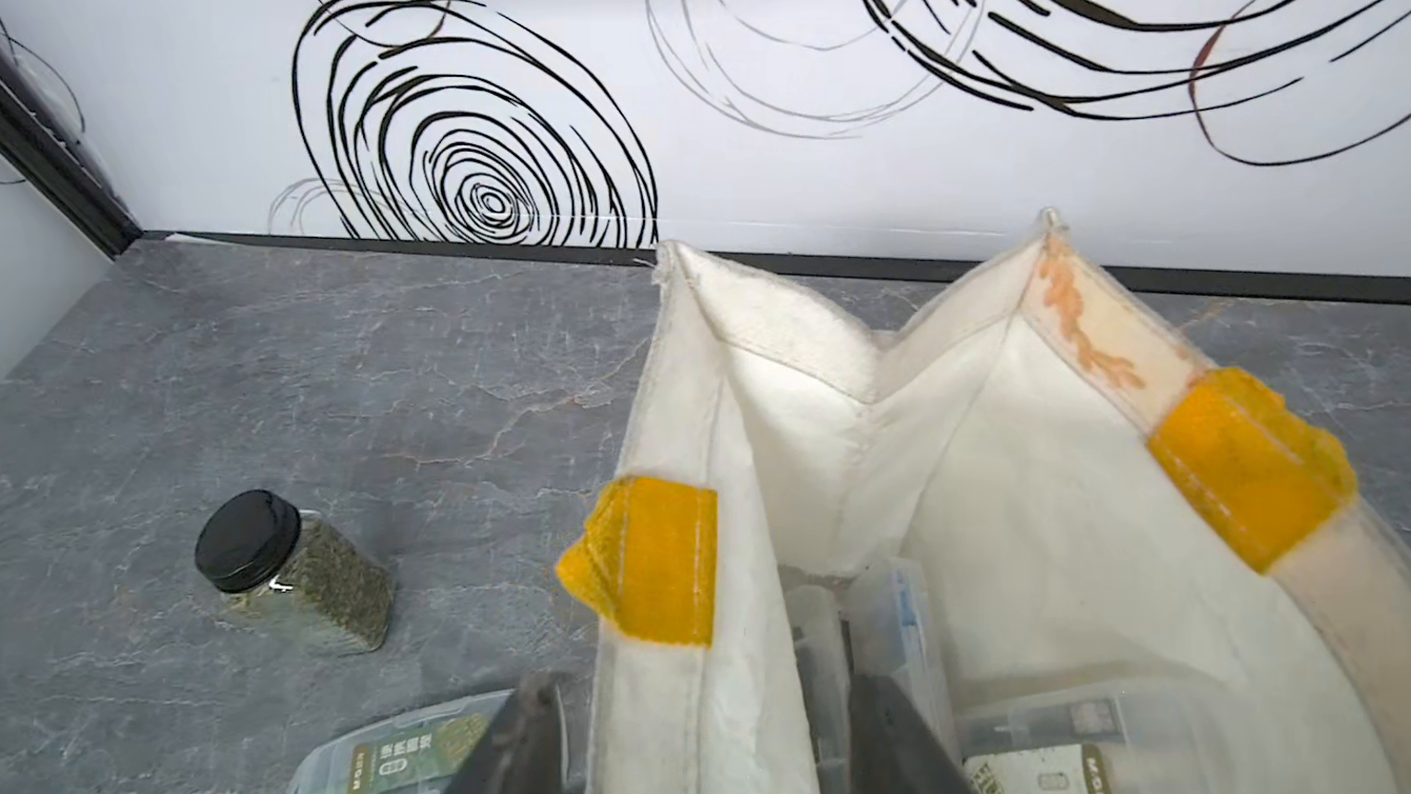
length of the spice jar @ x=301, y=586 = 10.5cm
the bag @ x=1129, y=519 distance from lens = 22.4cm
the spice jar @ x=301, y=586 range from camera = 33.7cm
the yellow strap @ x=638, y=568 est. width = 4.0cm
